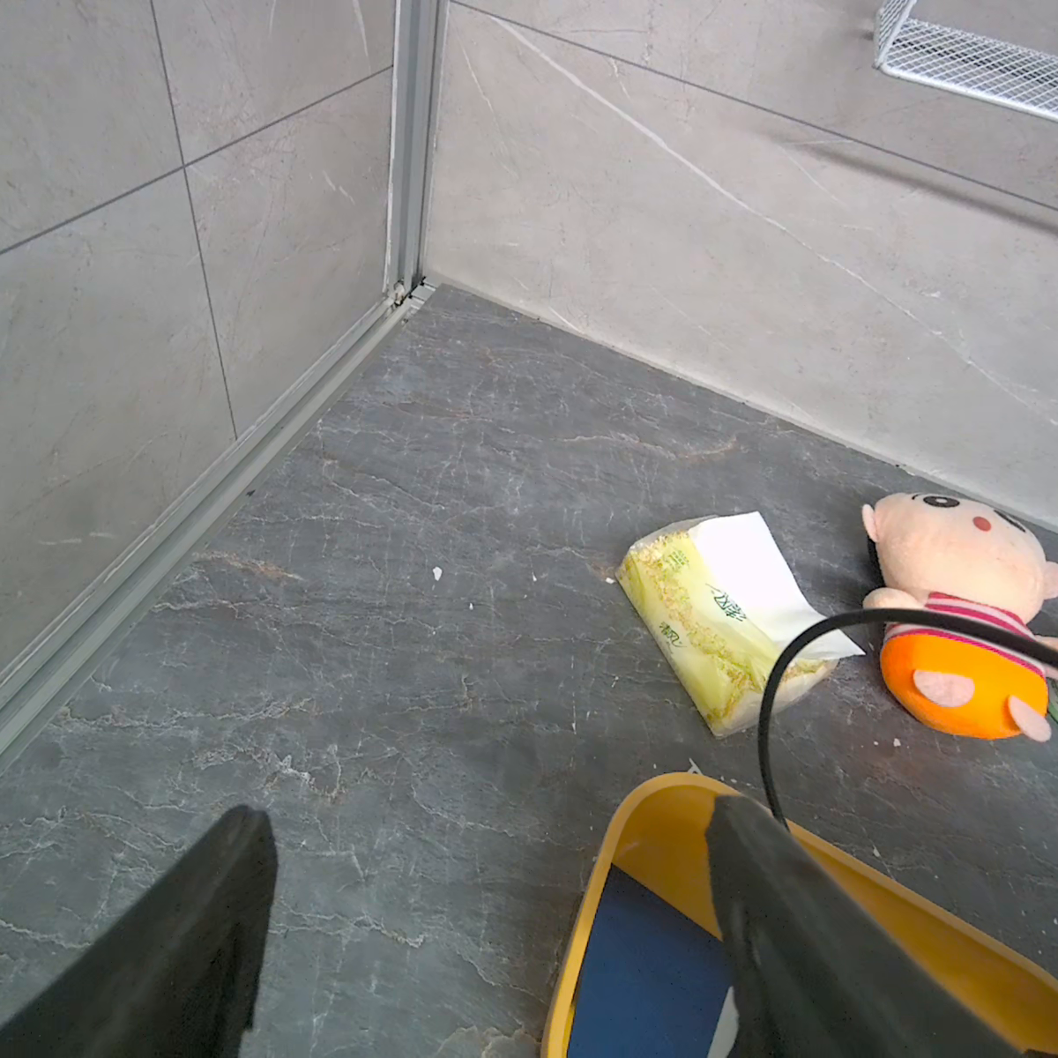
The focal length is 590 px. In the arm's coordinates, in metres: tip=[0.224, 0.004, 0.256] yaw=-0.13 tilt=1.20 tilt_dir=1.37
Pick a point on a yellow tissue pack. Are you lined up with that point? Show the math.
Yellow tissue pack: at (706, 575)
Spot straight below the gripper: (399, 986)
Gap right in the picture ≈ 0.184 m
Gap up in the picture ≈ 0.209 m
Picture right, in the arm's axes = (cos(yaw), sin(yaw)) = (cos(-0.13), sin(-0.13)) = (0.992, -0.130)
Picture up, in the arm's axes = (-sin(yaw), cos(yaw)) = (0.130, 0.992)
Move = gap right * picture right + gap up * picture up = 0.184 * (0.992, -0.130) + 0.209 * (0.130, 0.992) = (0.210, 0.183) m
Goal = tip + move = (0.224, 0.004) + (0.210, 0.183) = (0.434, 0.187) m
Distance to move = sqrt(0.210^2 + 0.183^2) = 0.279 m
Lined up (within 0.02 m)? 0.279 >= 0.02, so no
